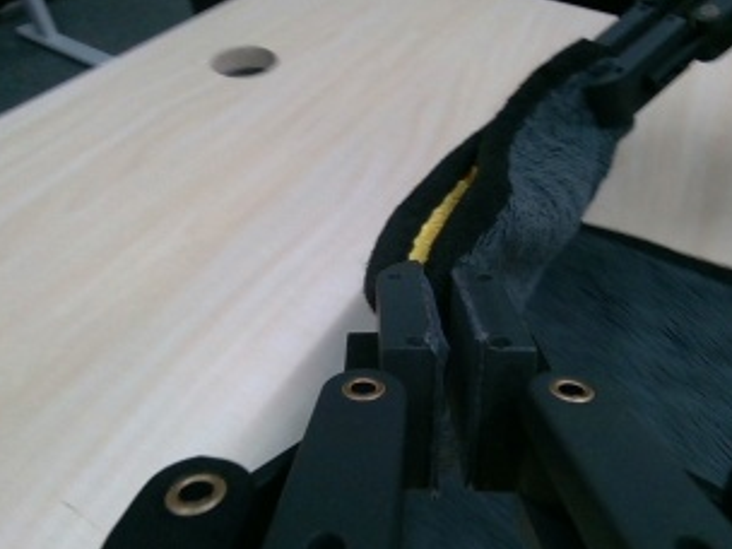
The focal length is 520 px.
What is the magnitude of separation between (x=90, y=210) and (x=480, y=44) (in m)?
0.32

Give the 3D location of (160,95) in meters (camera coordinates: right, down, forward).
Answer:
(-0.144, -0.126, 0.371)

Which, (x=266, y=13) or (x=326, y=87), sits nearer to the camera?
(x=326, y=87)

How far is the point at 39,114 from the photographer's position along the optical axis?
354mm

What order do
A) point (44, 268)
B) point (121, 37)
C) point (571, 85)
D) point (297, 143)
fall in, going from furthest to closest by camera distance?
point (121, 37) > point (297, 143) > point (44, 268) > point (571, 85)

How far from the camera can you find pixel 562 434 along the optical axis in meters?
0.06

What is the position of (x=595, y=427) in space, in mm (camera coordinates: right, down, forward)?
(27, 18, 60)

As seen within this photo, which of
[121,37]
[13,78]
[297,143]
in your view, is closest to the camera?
[297,143]

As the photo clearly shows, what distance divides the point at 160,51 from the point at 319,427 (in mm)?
428

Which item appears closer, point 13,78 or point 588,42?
point 588,42

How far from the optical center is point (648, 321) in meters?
0.24

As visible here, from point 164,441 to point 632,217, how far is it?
0.26 m

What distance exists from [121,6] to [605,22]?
212.6cm

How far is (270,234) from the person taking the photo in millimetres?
281

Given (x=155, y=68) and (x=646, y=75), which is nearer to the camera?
(x=646, y=75)

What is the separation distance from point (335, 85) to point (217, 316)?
0.21 meters

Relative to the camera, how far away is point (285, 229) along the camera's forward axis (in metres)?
0.28

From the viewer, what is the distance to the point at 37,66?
1.72 metres

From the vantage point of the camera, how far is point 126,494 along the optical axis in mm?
195

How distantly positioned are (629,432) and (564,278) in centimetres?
20.7

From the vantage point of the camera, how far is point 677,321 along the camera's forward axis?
0.780 ft

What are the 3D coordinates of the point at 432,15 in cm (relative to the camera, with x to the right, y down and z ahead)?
(5.9, -23.0, 45.9)

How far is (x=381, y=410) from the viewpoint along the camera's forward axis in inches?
2.54
